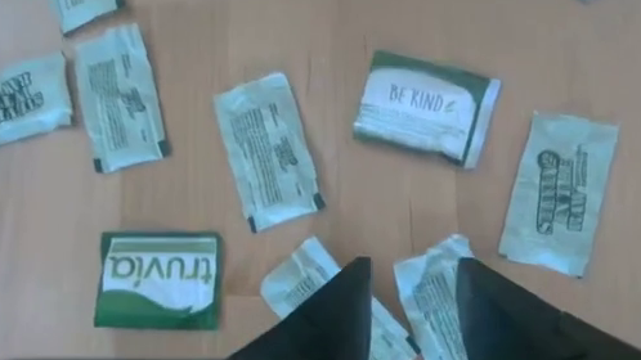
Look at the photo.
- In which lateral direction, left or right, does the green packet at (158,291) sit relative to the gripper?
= left
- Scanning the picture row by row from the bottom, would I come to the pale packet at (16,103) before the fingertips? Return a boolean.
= false
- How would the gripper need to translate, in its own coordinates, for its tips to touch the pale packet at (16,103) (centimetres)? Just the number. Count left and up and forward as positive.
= (16.8, 3.6, 9.4)
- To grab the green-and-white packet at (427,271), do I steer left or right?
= right
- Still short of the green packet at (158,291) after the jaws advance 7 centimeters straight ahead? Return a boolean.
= false
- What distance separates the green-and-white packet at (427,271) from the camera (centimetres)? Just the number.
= 16.2
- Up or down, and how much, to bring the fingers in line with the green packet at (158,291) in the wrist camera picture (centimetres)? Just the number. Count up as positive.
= -3.4
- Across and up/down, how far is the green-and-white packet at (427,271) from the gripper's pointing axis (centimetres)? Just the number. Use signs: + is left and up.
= (-1.1, -2.3)
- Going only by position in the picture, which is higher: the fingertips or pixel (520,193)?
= pixel (520,193)
